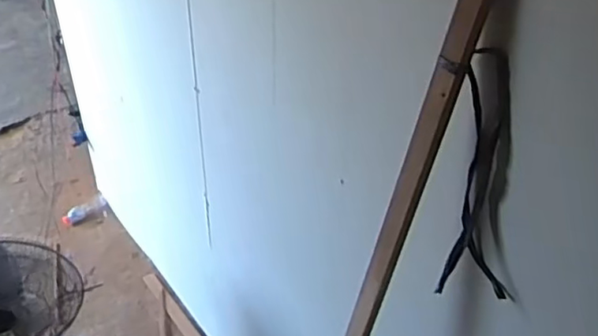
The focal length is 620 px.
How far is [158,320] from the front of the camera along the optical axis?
272.8cm

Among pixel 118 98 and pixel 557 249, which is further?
pixel 118 98

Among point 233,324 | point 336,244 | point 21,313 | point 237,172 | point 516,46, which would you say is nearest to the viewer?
point 516,46

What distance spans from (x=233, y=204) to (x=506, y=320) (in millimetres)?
1058

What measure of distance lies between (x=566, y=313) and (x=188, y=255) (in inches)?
70.91

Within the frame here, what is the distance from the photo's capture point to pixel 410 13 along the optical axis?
1.080 metres

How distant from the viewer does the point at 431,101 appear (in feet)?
2.837

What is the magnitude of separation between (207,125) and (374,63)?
72.7 cm

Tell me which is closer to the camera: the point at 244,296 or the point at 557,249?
the point at 557,249

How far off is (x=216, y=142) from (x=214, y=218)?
36.2 centimetres

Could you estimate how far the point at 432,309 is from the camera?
1094 millimetres

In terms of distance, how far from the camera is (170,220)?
253.4cm

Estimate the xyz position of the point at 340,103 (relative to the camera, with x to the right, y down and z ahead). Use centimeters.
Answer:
(8.4, -13.1, 125.4)

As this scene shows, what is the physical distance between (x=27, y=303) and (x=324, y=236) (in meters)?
1.075

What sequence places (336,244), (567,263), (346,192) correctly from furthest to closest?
1. (336,244)
2. (346,192)
3. (567,263)

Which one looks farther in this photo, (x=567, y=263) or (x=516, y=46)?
(x=567, y=263)

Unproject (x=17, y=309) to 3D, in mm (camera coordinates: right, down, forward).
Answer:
(-887, 447, 1948)

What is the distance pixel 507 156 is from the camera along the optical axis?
88.7cm

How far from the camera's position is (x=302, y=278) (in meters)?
1.704

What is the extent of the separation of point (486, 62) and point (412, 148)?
0.533 feet

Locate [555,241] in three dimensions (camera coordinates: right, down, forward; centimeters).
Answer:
(37.2, 10.7, 89.4)

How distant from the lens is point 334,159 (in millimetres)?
1306

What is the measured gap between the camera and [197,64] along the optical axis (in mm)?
1666
